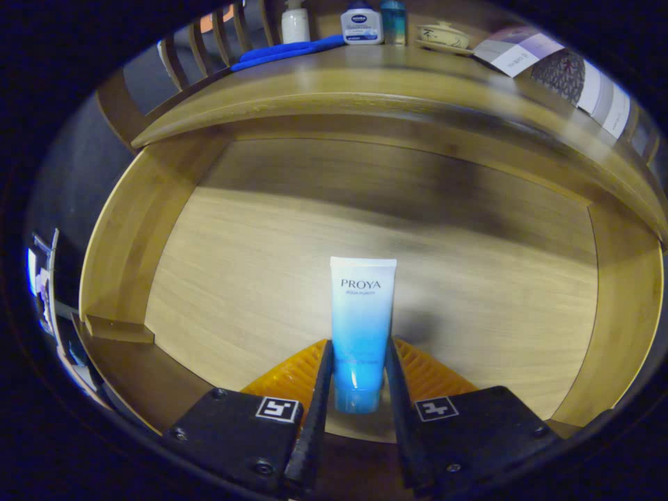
> Is the point at column 240, row 137 at a shallower depth than the white-to-blue tube seen at column 362, row 327?
A. No
B. Yes
A.
> Quick one: depth of the point at column 422, row 194?
A. 33cm
B. 59cm
C. 10cm
D. 18cm
D.
> What distance is the point at column 518, row 285 from the camera at?
A. 46cm
B. 25cm
C. 13cm
C.
> Can you tell me whether the point at column 327, row 147 or the point at column 375, row 105 is closer to the camera?
A. the point at column 327, row 147
B. the point at column 375, row 105
B.
> What's the range from the camera to the point at column 312, row 189?
A. 20cm
B. 29cm
C. 14cm
A.
